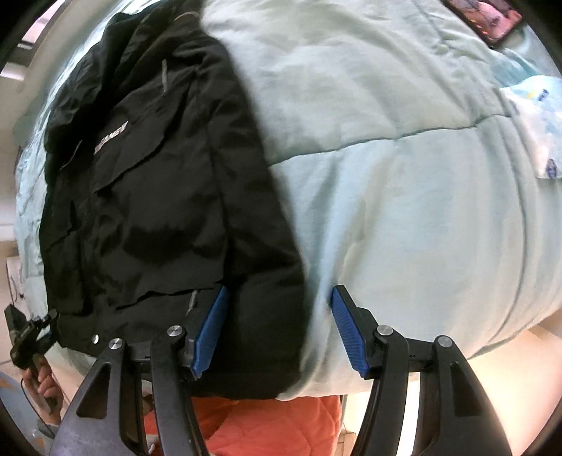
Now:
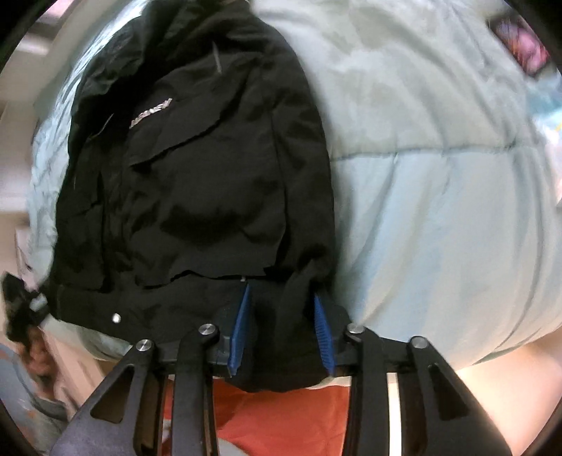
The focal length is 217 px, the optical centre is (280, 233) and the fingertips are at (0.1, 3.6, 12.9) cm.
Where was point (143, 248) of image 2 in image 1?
[112, 271]
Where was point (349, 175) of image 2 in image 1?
[286, 177]
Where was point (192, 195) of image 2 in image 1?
[146, 215]
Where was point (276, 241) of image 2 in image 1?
[220, 252]
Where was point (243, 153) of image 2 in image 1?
[186, 169]
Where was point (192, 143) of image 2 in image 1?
[144, 164]
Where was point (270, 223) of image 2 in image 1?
[213, 235]
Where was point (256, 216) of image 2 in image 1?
[201, 229]
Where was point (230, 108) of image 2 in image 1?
[173, 126]
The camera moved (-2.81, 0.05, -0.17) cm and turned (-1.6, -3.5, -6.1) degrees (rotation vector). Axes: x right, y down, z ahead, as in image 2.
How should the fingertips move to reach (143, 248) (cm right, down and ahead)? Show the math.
Same point in image 1: (112, 271)
Lens distortion: too large to triangulate
Depth by eye ≈ 17.9 cm
Right of the camera ≈ -13.3 cm
Down from the camera ≈ 1.5 cm
Offset = (right, down, depth) - fingertips = (-13.3, 1.5, 17.9) - (0.1, 3.6, 12.9) = (-13.4, -2.1, 5.0) cm
Between the fingers? no
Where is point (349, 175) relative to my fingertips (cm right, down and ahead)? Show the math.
Same point in image 1: (286, 177)
Lens distortion: too large to triangulate
Depth by eye ≈ 13.8 cm
Right of the camera ≈ 4.7 cm
Down from the camera ≈ -4.0 cm
Offset = (right, down, depth) - fingertips = (4.7, -4.0, 13.8) - (0.1, 3.6, 12.9) = (4.6, -7.6, 0.9) cm
Between the fingers? no
